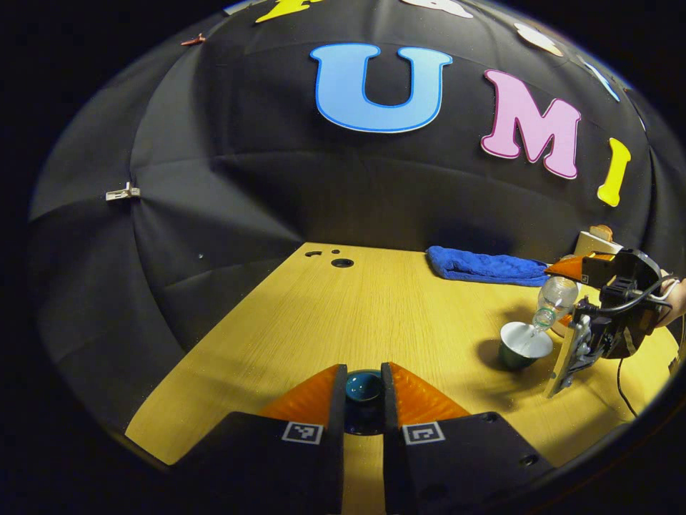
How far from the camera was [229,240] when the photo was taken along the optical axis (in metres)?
0.592

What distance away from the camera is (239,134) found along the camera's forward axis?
0.468 meters

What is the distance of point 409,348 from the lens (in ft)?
0.878

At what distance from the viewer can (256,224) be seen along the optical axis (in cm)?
60.9

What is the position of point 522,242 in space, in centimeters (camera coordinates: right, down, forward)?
(53.4, -5.5, 52.5)

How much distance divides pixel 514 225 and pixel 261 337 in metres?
0.679

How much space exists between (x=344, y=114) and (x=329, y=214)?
301 mm

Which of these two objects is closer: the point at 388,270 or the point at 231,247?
the point at 388,270

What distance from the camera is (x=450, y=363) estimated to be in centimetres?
23.2

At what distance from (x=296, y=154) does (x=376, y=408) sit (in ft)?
1.865

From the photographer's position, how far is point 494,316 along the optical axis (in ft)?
1.060

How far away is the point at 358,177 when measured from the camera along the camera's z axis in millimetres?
520

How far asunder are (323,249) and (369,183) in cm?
24.4

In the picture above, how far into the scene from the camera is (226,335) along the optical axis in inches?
10.82

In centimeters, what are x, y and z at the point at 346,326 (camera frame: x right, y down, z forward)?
(0.5, 11.5, 31.9)

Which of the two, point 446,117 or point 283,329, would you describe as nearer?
point 283,329

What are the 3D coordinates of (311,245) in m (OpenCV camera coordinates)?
(-0.094, -0.039, 0.662)

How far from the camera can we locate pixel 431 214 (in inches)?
21.60

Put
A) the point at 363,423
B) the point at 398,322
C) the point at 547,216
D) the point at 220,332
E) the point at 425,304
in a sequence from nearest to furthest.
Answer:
the point at 363,423 → the point at 220,332 → the point at 398,322 → the point at 425,304 → the point at 547,216

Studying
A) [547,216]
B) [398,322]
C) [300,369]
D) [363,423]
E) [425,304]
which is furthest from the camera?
[547,216]

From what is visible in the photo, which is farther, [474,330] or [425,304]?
[425,304]

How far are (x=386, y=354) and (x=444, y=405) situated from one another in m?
0.199

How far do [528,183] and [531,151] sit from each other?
0.105 metres
